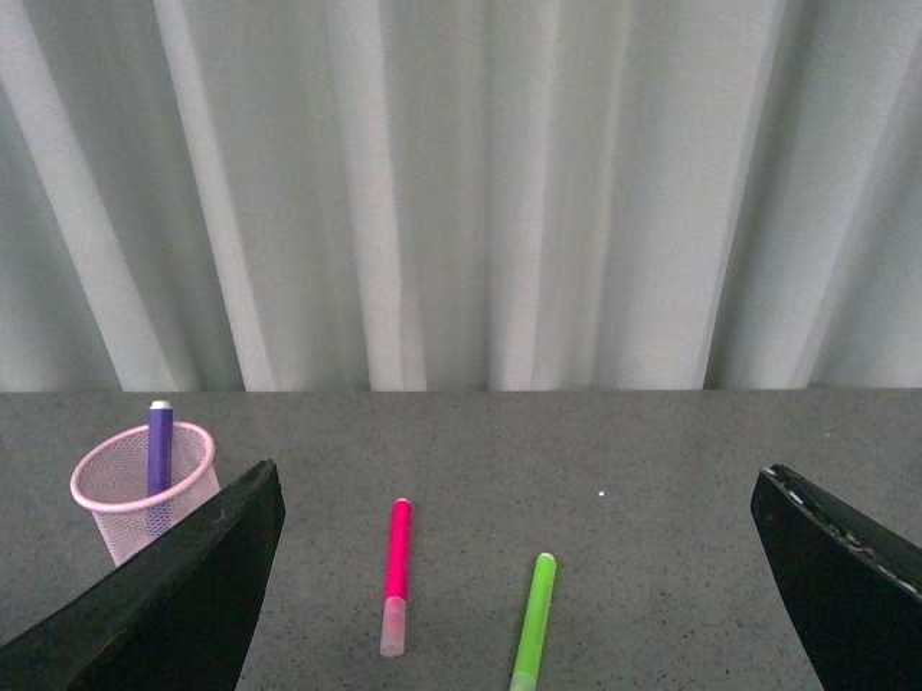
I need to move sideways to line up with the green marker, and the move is 2.1 inches right.
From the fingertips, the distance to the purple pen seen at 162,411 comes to 15.7 inches.
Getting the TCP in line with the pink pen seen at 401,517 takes 2.3 inches left and 10.9 inches down.
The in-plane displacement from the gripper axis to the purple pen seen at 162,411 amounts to 9.1 inches left and 7.1 inches down.
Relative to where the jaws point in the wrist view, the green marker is 10.8 inches down.
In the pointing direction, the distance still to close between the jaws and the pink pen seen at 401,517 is 10.1 inches.
